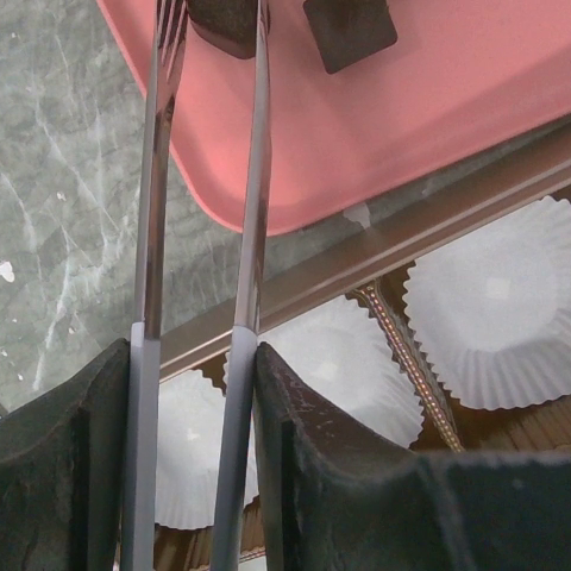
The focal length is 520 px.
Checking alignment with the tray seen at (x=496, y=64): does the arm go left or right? right
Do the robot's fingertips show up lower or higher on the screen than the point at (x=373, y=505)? higher
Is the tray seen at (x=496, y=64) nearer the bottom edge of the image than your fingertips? nope
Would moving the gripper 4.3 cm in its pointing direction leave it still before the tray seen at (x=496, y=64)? yep
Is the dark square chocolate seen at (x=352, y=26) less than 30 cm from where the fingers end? yep
